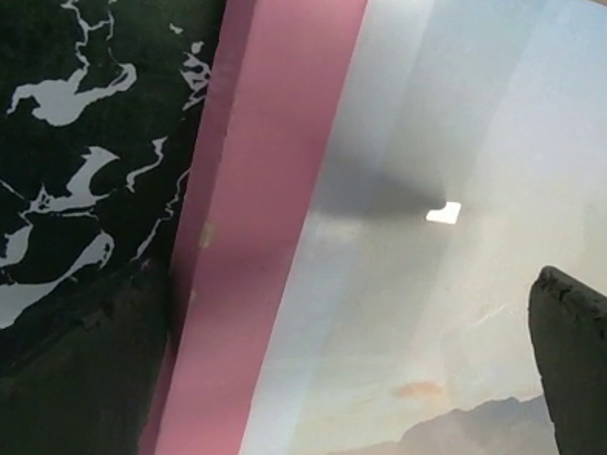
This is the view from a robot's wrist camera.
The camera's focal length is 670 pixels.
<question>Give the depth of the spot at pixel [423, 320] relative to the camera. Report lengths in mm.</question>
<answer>About 178 millimetres.</answer>
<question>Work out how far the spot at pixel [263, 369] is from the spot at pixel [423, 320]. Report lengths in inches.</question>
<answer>I'd say 2 inches.</answer>
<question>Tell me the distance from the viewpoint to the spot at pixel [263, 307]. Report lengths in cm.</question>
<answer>Roughly 15 centimetres from the viewpoint.</answer>
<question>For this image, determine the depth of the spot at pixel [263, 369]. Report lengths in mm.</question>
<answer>Around 167 millimetres.</answer>
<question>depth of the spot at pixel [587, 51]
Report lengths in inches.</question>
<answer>Roughly 6 inches.</answer>
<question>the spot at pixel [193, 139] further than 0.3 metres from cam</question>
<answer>no</answer>
